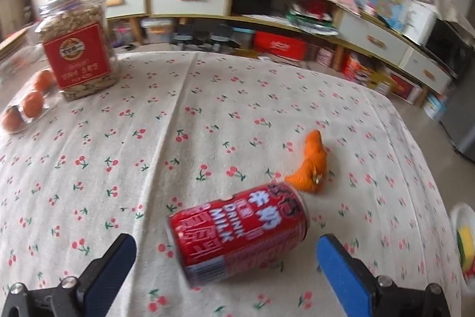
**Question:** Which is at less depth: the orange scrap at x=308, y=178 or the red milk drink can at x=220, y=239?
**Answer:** The red milk drink can is nearer the lens.

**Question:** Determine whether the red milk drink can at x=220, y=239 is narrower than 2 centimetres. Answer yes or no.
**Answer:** No.

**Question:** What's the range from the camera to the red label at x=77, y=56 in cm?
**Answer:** Roughly 18.6 centimetres from the viewpoint.

